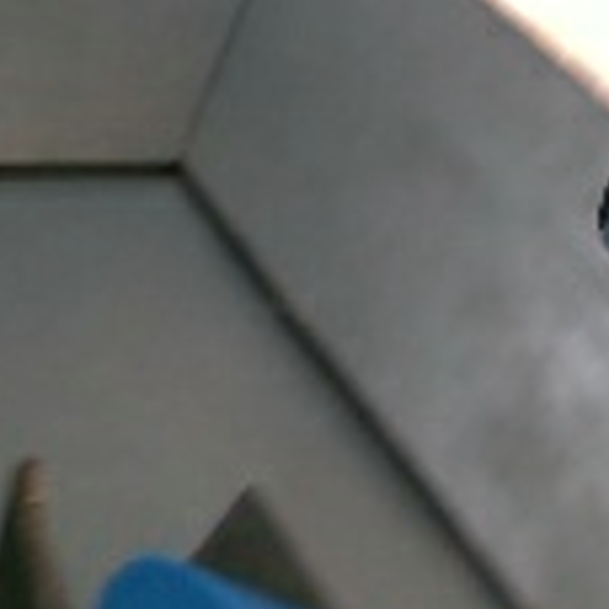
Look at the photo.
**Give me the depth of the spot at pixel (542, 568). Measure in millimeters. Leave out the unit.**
385

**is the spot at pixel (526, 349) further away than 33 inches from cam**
No

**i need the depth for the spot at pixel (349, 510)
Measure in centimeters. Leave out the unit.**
39.0

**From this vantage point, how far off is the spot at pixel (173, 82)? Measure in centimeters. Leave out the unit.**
51.0

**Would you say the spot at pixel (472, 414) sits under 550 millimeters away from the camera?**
Yes

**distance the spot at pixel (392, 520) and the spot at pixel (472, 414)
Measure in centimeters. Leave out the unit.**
5.8

